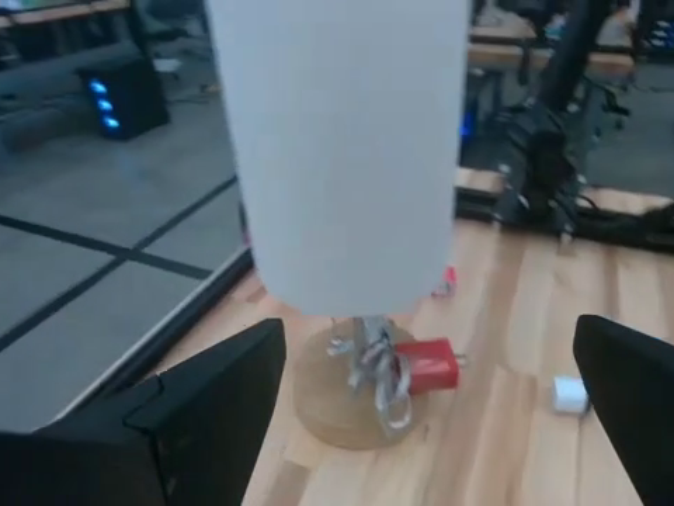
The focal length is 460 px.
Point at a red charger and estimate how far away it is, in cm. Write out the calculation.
Position in the image: (430, 356)
Endpoints: (424, 340), (432, 389)
Apparent size = √((432 − 424)² + (389 − 340)²) = 50 px
Actual size ≈ 4.8 cm
Depth = focal length × actual size / apparent size = 460 × 4.8 / 50 = 44.2 cm
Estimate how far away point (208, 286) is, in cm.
60.2
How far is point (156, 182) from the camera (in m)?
2.859
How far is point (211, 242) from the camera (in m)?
2.303
